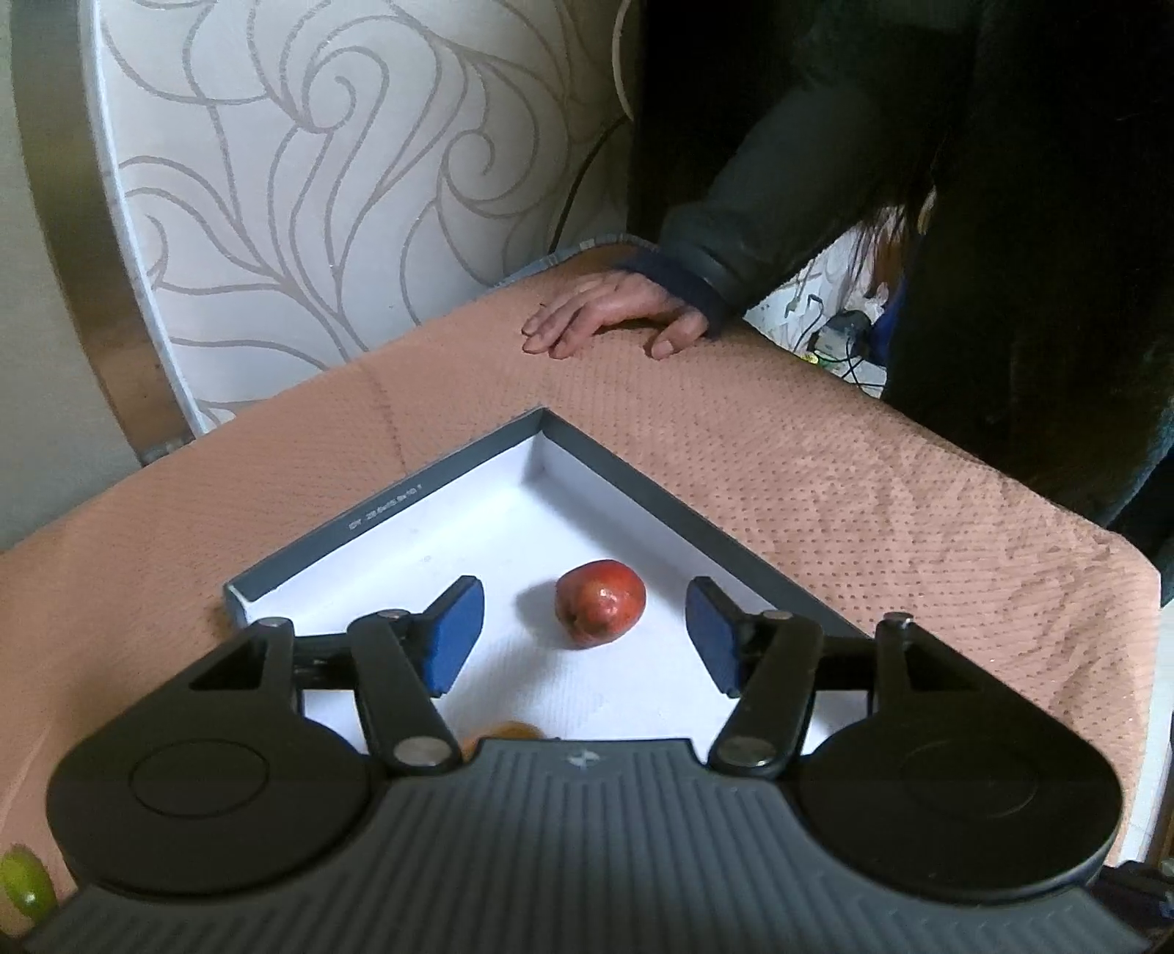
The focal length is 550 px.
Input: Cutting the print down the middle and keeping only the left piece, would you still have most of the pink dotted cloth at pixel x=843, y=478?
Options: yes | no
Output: no
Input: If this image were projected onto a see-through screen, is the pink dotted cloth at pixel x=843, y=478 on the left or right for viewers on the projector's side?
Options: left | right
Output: right
